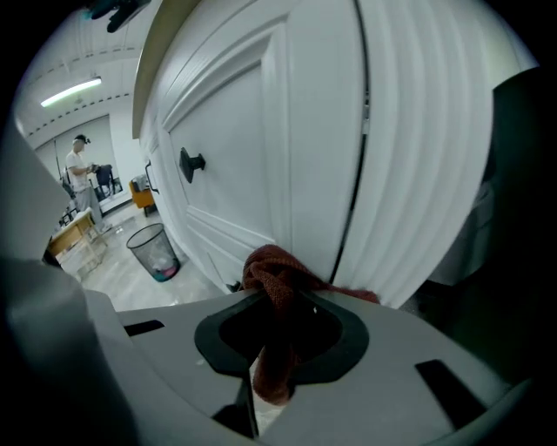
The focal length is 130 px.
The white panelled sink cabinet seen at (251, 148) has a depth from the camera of 7.8 cm.
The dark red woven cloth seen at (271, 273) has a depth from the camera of 10.0 cm.
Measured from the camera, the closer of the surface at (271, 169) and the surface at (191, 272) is the surface at (271, 169).
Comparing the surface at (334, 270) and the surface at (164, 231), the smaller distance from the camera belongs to the surface at (334, 270).
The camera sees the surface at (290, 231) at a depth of 8.8 cm.
